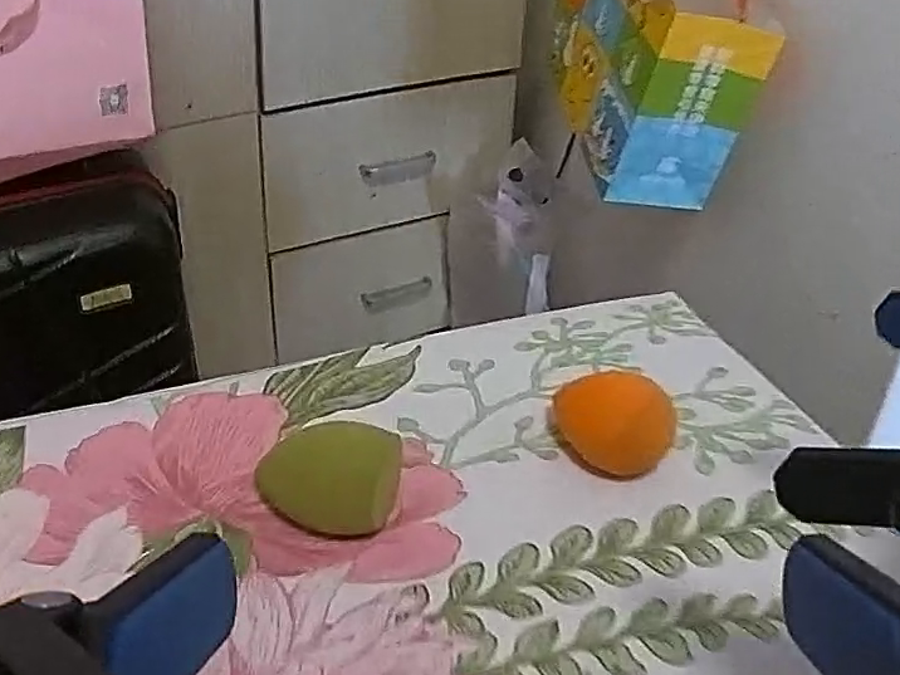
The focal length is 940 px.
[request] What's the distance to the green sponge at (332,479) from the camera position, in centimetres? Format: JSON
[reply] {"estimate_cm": 31.4}
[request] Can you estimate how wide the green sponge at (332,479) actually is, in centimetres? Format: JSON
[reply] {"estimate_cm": 5.1}
